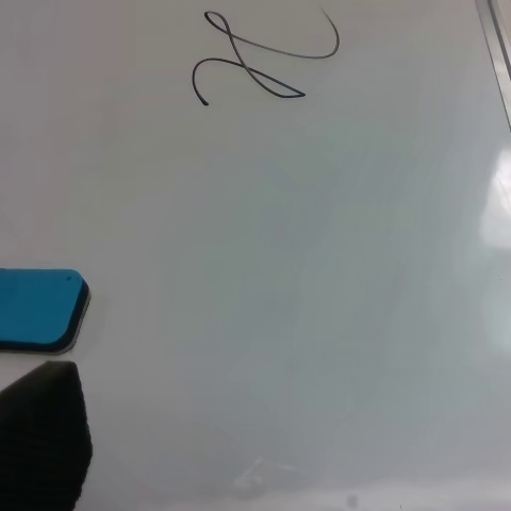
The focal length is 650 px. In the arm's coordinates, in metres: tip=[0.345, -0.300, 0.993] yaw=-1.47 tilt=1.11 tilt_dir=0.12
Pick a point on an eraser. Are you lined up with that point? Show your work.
Eraser: pixel (39, 309)
Where the gripper would land if lowered vertically: below the picture
Error right in the picture ≈ -0.194 m
Error up in the picture ≈ 0.193 m
Picture right, in the arm's axes = (cos(yaw), sin(yaw)) = (cos(-1.47), sin(-1.47)) = (0.101, -0.995)
Picture up, in the arm's axes = (-sin(yaw), cos(yaw)) = (0.995, 0.101)
Move = error right × picture right + error up × picture up = -0.194 × (0.101, -0.995) + 0.193 × (0.995, 0.101) = (0.172, 0.213) m
Target = tip + move = (0.345, -0.300) + (0.172, 0.213) = (0.517, -0.087) m
Length of the move = √(0.172² + 0.213²) = 0.274 m
Lined up (within 0.02 m)? 0.274 ≥ 0.02, so no
